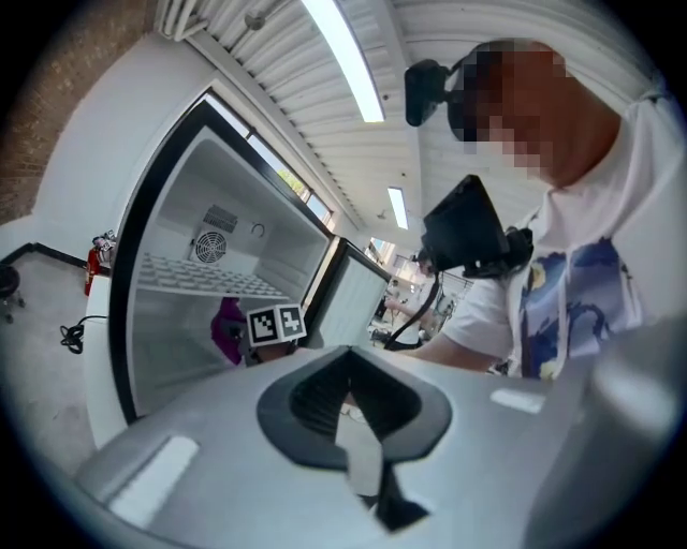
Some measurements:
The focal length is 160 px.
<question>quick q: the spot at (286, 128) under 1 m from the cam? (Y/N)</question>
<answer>N.</answer>
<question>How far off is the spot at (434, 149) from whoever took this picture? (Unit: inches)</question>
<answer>55.0 in.</answer>
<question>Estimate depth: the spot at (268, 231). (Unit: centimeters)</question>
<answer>44.7 cm.</answer>
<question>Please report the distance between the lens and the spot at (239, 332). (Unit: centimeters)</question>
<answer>27.4 cm.</answer>
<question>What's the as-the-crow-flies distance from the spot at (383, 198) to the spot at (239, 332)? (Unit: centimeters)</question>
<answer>315.6 cm.</answer>
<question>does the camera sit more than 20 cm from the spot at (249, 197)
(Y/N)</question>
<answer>Y.</answer>
